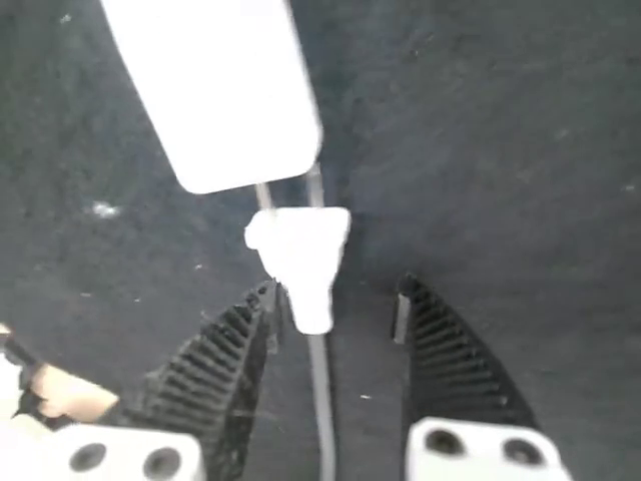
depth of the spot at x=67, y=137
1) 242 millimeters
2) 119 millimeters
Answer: 2) 119 millimeters
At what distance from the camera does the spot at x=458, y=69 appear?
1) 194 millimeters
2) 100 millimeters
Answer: 2) 100 millimeters
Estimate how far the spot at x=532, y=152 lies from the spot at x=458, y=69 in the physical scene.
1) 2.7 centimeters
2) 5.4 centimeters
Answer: 1) 2.7 centimeters
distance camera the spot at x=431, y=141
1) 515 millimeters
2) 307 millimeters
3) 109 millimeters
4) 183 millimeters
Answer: 3) 109 millimeters
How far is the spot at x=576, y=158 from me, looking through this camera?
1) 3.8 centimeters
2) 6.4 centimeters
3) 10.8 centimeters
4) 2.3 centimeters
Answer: 3) 10.8 centimeters
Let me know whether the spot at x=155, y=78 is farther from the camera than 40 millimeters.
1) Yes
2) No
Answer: 1) Yes
